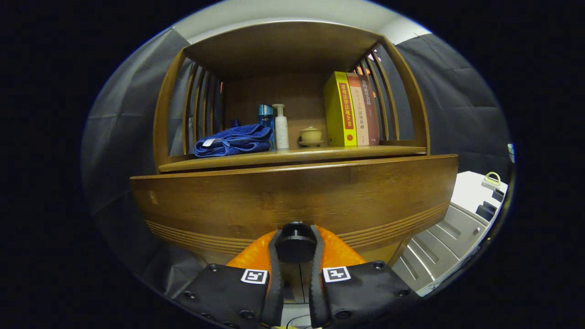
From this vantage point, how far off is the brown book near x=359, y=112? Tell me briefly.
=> About 38.9 cm from the camera.
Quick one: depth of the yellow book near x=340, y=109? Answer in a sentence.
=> I'd say 39.7 cm.
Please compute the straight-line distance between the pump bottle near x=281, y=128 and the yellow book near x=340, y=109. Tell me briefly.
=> Around 22.1 cm.
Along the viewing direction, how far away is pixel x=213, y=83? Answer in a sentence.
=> I'd estimate 39.9 cm.
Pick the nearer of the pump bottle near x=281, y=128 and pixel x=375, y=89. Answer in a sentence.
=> It's pixel x=375, y=89.
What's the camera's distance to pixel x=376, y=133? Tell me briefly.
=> Somewhere near 40.3 cm.
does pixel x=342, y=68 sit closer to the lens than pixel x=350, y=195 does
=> no
